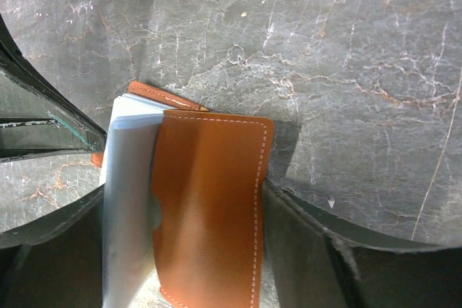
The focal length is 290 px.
How much left-right adjustment before the fingers are lined up with the card holder at <212, 146>? Answer in a sentence. Seen from the wrist camera, the card holder at <212, 146> is offset from the fingertips by 0.5 inches to the right.
Along the approach axis, how far is the card holder at <212, 146> ahead of the jaws? Answer in a sentence. Only counting the approach direction, the card holder at <212, 146> is forward of the fingertip plane by 0.5 inches.
